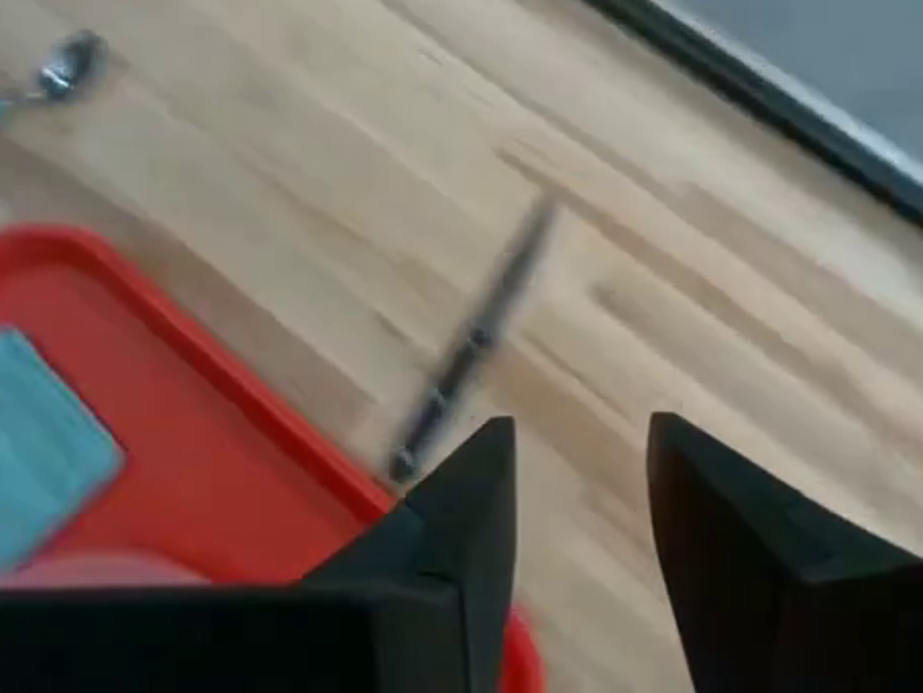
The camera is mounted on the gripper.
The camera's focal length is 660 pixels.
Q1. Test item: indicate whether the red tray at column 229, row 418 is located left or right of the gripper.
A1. From what I can see, left.

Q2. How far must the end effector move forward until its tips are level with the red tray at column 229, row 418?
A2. 10.4 inches in the pointing direction.

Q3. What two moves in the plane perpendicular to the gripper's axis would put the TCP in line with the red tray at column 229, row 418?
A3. Move the gripper 7.3 inches to the left and 5.4 inches down.

